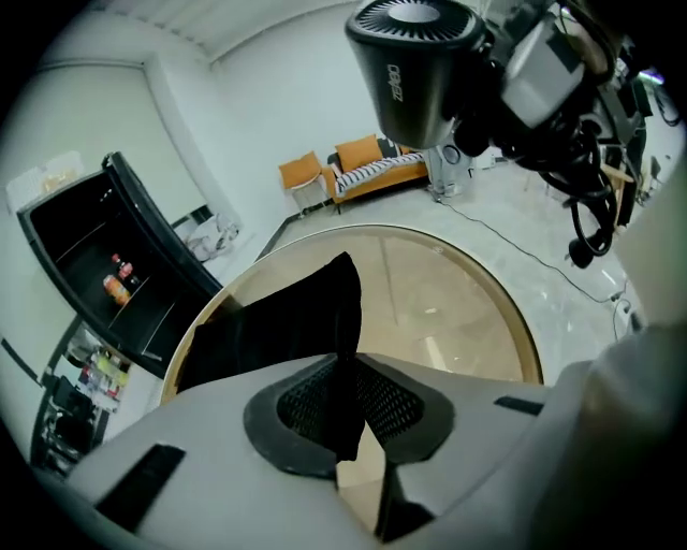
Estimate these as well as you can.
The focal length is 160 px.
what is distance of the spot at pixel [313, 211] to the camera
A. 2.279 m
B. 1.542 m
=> A.
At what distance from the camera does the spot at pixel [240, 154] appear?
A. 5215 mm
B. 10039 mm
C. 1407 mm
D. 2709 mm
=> C.
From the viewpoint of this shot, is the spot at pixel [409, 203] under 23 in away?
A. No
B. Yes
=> A.
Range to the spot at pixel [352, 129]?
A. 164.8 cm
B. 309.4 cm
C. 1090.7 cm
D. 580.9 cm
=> A.
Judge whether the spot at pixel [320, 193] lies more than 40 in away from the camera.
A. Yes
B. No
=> A.
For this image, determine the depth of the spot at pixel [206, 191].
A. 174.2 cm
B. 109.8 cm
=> B.
